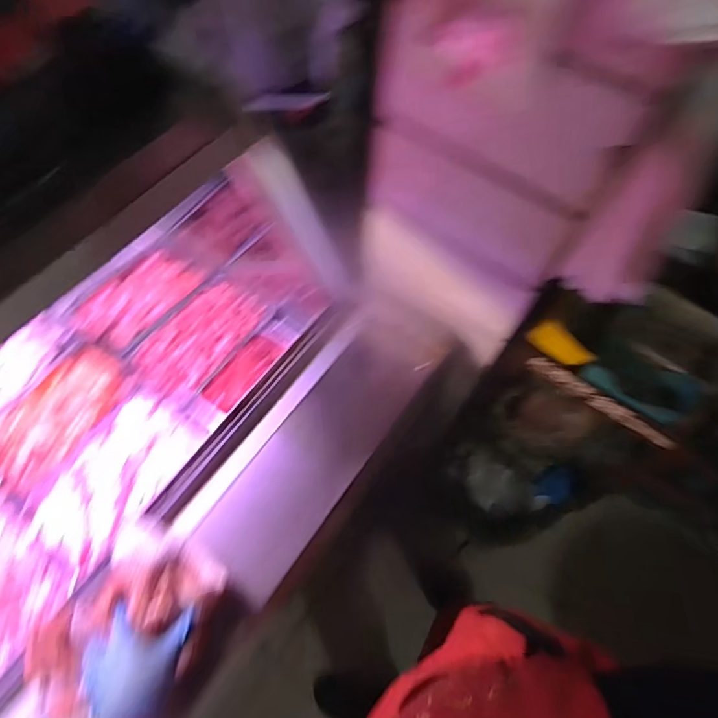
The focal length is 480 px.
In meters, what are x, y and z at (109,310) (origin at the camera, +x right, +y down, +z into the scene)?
(-0.609, -0.119, 1.162)

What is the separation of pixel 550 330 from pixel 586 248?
22.6 centimetres

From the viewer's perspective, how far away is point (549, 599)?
149.2cm

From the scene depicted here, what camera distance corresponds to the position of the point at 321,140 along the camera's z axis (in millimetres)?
1694

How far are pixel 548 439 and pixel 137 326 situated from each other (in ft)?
3.215

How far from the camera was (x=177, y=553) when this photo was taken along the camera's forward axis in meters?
0.655

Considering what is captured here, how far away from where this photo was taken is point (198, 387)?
1.039 m

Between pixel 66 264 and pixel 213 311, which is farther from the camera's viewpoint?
pixel 213 311

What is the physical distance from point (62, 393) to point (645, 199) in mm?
1070

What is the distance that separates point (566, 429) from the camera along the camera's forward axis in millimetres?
1001

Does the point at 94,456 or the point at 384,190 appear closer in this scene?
the point at 384,190

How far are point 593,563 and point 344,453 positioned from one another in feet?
3.633

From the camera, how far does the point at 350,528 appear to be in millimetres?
1427

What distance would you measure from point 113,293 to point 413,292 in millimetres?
787

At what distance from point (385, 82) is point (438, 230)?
0.214 m

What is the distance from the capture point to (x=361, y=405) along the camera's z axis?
82.1 centimetres

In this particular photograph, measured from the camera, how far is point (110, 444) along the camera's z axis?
0.974 meters

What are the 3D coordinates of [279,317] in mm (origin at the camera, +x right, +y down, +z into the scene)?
(-189, -99, 1132)

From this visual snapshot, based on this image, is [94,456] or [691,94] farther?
[94,456]

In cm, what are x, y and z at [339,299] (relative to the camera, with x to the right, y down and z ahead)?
(-3.4, -10.7, 85.8)

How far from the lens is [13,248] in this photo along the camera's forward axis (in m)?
0.538

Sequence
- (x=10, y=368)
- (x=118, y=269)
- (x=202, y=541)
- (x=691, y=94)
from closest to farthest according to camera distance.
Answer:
(x=691, y=94)
(x=202, y=541)
(x=10, y=368)
(x=118, y=269)

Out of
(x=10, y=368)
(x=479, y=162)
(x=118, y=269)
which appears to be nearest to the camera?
(x=479, y=162)
